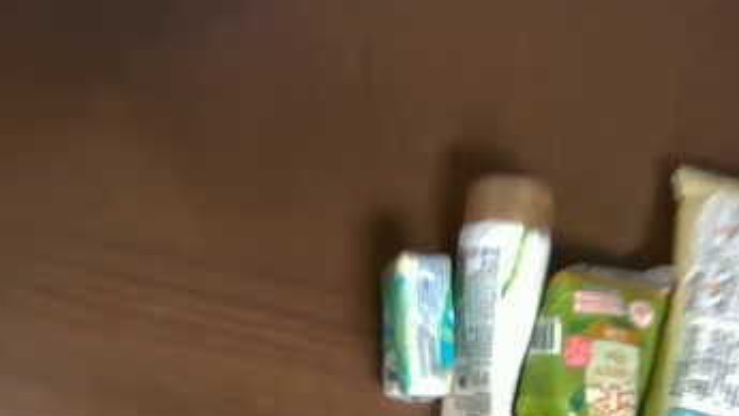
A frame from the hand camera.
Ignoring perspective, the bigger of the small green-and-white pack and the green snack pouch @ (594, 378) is the green snack pouch.
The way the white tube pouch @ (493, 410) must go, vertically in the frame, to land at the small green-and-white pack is up.
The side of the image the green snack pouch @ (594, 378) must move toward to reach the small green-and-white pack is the left.
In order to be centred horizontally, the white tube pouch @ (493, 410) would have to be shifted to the left.
